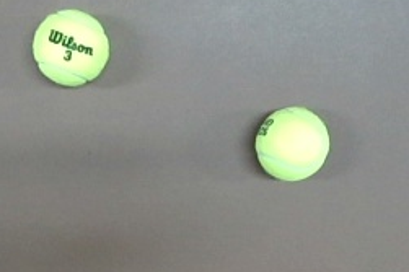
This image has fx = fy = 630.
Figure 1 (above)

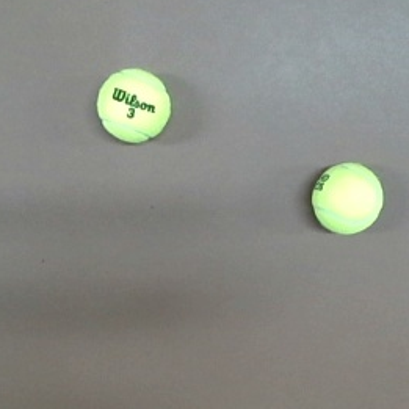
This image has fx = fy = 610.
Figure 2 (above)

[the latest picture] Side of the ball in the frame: left.
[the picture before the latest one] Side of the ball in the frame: left.
